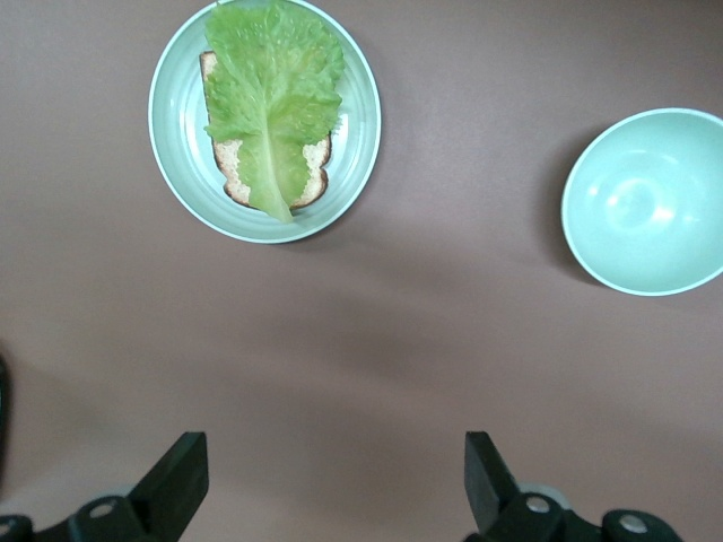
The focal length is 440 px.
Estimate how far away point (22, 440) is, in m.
0.481
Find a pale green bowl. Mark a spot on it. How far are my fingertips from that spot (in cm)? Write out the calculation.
Where the fingertips would meet: pixel (337, 441), depth ≈ 16.4 cm
Pale green bowl: pixel (644, 191), depth ≈ 35.0 cm
Forward = object depth − fingertip depth = 35.0 − 16.4 = 18.6 cm
Right of the fingertips ≈ 23.5 cm
Down from the fingertips ≈ -13.0 cm
Total distance = √(forward² + right² + down²) = √(18.6² + 23.5² + (-13.0)²) = 32.7 cm
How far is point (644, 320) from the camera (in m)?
0.382
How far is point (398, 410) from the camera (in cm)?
42.4
